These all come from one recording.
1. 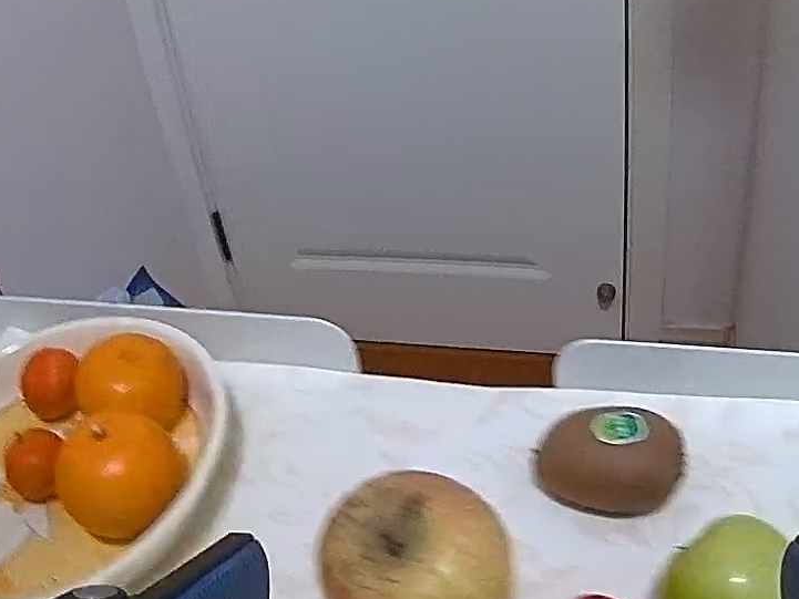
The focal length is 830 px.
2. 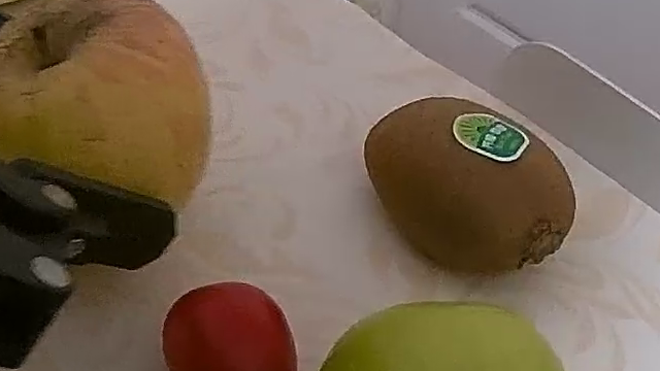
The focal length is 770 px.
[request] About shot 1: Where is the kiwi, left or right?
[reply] right
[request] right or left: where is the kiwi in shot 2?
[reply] right
